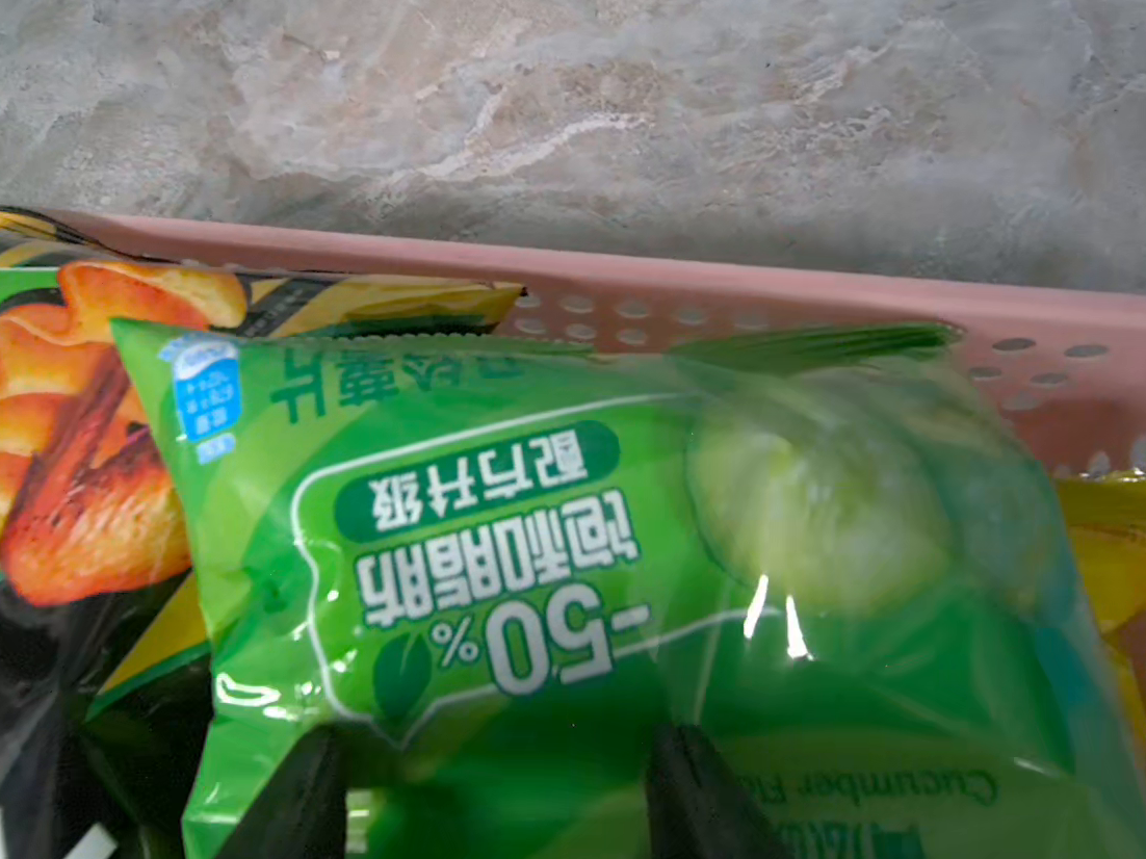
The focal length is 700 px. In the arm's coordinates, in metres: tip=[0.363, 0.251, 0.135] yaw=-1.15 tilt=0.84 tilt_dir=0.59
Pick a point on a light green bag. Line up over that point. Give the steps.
Light green bag: at (550, 575)
Spot straight below the gripper: (491, 770)
Gap right in the image ≈ 0.010 m
Gap up in the image ≈ 0.022 m
Image right, in the arm's axes = (cos(yaw), sin(yaw)) = (cos(-1.15), sin(-1.15)) = (0.408, -0.913)
Image up, in the arm's axes = (-sin(yaw), cos(yaw)) = (0.913, 0.408)
Move = gap right × image right + gap up × image up = 0.010 × (0.408, -0.913) + 0.022 × (0.913, 0.408) = (0.024, 0.000) m
Target = tip + move = (0.363, 0.251) + (0.024, 0.000) = (0.387, 0.251) m
Length of the move = √(0.024² + 0.000²) = 0.024 m
Lined up to begin with (within 0.02 m)? 0.024 ≥ 0.02, so no
